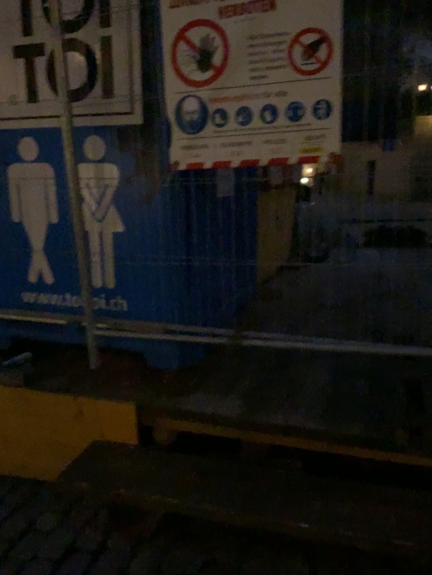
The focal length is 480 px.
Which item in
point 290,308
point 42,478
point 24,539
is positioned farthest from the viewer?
point 290,308

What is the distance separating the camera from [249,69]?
159cm

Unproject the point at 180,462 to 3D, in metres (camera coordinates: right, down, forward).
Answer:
(-0.13, 0.70, 1.85)

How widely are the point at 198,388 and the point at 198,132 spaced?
1.06 meters

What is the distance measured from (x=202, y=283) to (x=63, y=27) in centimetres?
117

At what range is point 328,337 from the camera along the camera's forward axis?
2797 mm

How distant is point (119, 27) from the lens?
1.80 meters

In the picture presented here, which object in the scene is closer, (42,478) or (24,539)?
(24,539)

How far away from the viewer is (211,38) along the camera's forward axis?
1.60m

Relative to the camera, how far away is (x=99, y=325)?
6.75 feet

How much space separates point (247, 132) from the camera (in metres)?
1.64

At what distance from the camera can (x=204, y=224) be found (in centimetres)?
215

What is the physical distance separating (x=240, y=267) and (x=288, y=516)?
158 cm

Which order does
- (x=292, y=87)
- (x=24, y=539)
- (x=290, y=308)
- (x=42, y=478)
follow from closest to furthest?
1. (x=292, y=87)
2. (x=24, y=539)
3. (x=42, y=478)
4. (x=290, y=308)

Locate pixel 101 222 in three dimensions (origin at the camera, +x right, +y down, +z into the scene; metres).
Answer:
(-0.47, -0.24, 2.00)

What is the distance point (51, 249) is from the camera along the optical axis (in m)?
2.11

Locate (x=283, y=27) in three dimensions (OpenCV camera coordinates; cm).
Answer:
(22, -81, 153)

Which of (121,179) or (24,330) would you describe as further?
(24,330)

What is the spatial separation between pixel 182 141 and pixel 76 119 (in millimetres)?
515

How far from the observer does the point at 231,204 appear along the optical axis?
8.75ft

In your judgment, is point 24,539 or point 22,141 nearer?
point 24,539

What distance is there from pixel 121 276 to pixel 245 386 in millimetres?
712

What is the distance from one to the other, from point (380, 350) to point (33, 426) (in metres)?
1.52
